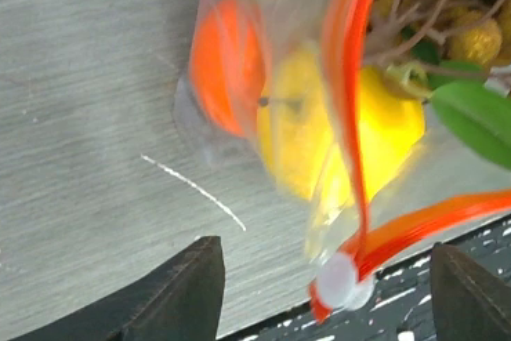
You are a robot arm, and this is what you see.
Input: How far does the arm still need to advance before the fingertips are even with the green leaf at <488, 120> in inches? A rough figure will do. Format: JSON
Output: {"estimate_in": 2}
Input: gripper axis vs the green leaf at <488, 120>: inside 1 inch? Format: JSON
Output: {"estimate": false}
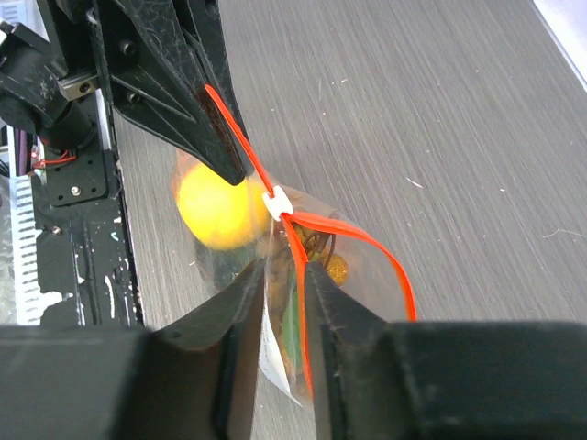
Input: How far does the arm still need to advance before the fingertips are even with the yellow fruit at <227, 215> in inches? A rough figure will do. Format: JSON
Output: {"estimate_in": 4}
